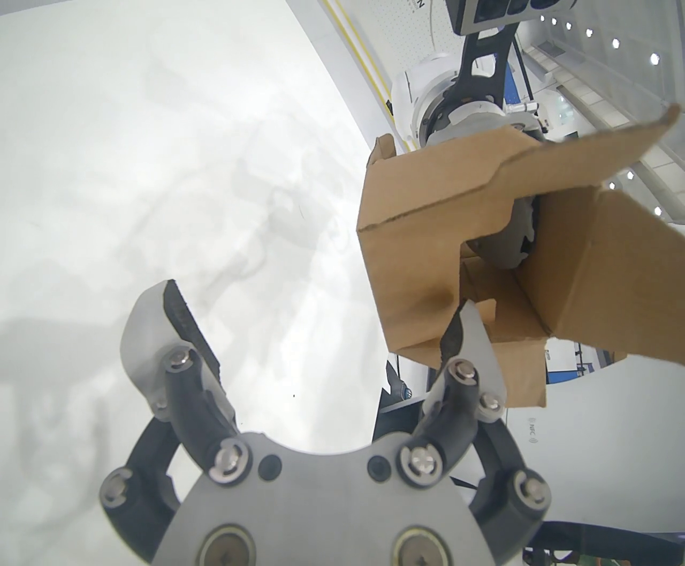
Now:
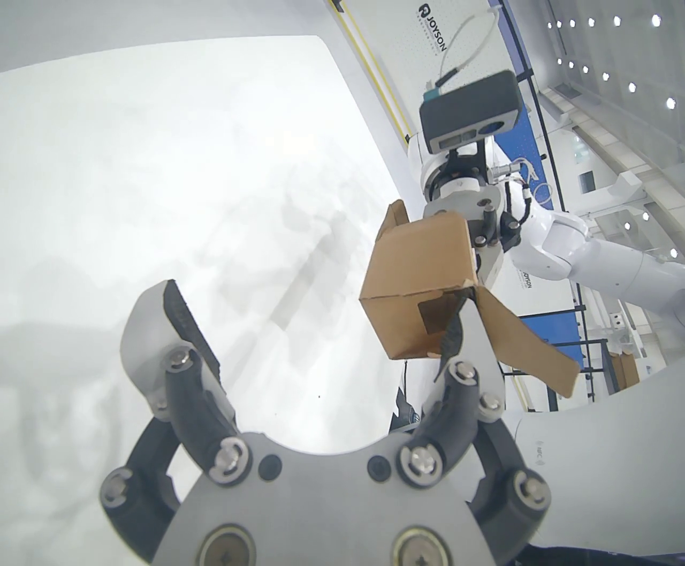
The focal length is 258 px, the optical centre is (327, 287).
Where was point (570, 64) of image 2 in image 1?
[553, 21]
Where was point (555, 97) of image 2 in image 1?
[539, 56]
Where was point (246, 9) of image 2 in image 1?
out of view
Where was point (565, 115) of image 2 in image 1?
[549, 74]
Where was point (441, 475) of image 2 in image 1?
on the gripper
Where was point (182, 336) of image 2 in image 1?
on the gripper
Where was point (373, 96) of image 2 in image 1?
[350, 60]
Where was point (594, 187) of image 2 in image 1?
hidden
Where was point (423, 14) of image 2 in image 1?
out of view
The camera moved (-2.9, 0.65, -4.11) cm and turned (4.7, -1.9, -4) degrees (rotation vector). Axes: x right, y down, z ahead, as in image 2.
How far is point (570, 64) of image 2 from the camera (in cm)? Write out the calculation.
Same point in image 1: (553, 21)
Lens distortion: too large to triangulate
Depth by eye ≈ 427.6 cm
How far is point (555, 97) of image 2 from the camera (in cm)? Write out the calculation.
Same point in image 1: (539, 56)
Lens distortion: too large to triangulate
Depth by eye ≈ 467.0 cm
